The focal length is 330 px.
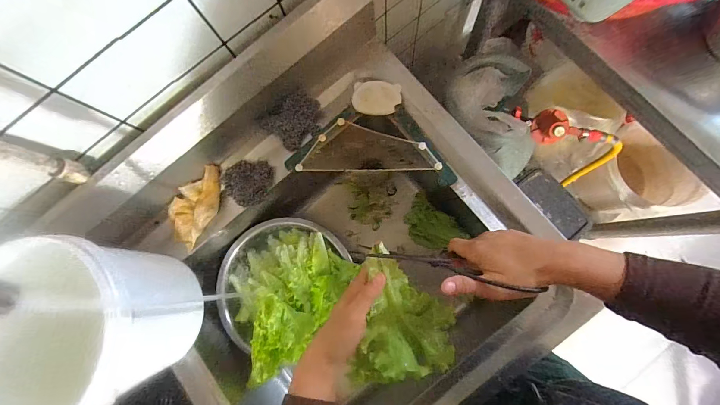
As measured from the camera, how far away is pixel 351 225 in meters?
0.785

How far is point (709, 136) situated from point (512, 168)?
32.9 cm

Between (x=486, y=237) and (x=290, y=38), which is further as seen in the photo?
(x=290, y=38)

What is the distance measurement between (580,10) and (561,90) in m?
0.623

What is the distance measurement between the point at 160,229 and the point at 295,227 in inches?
9.81

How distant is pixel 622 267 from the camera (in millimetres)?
309

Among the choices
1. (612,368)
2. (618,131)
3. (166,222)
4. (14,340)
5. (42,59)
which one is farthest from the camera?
(612,368)

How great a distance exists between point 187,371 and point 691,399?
5.224 feet

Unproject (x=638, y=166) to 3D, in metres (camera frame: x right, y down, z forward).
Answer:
(0.903, -0.117, 1.074)

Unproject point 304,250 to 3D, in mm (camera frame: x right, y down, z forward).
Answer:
(-115, 100, 682)

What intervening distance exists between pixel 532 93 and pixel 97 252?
3.521 feet

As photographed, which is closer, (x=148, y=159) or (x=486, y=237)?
(x=486, y=237)

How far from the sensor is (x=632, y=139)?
1074mm

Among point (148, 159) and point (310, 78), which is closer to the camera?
point (148, 159)

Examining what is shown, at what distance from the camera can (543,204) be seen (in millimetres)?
993

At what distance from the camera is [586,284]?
12.32 inches

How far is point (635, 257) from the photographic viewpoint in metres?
0.317

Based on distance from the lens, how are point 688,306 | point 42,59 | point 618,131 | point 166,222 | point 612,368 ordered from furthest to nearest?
point 612,368 → point 618,131 → point 166,222 → point 42,59 → point 688,306

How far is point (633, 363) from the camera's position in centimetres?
116.5

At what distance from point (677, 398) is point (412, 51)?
147.5 cm

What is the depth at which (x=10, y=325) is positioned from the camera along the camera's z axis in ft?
1.428

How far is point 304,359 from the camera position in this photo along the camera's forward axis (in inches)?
14.32

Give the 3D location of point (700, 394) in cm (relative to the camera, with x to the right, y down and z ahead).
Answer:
(114.0, 64.2, 111.0)
